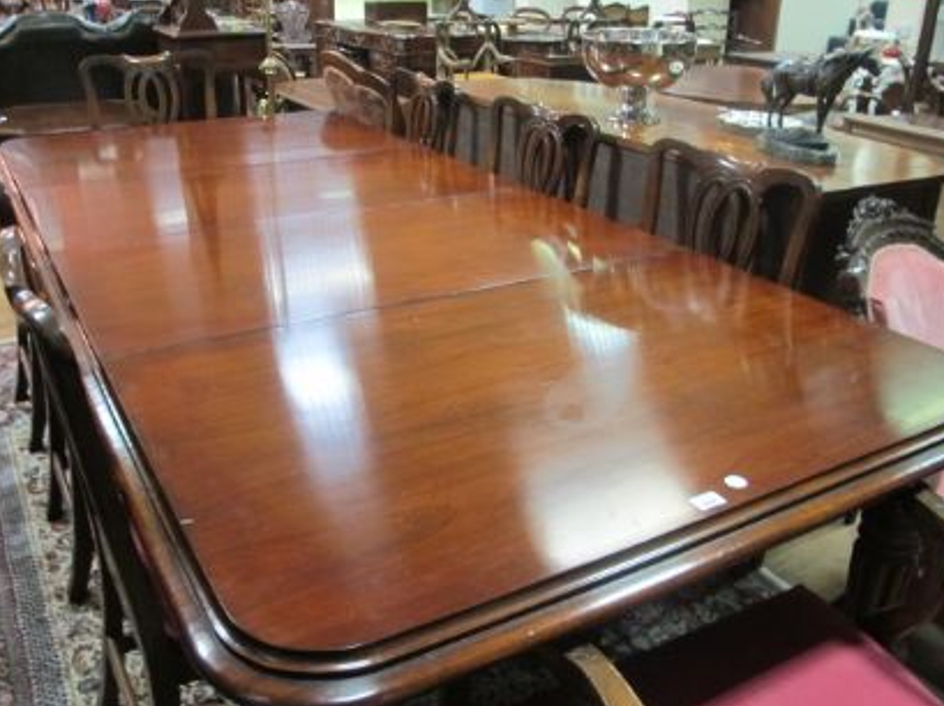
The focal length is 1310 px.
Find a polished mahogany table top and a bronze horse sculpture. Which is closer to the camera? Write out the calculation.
Polished mahogany table top: at (441, 397), depth ≈ 231.0 cm
Bronze horse sculpture: at (813, 81), depth ≈ 335.9 cm
Comparison: 231.0 < 335.9
Closer: polished mahogany table top
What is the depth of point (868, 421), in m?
2.249
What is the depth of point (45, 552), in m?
3.352
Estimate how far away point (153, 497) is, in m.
2.051
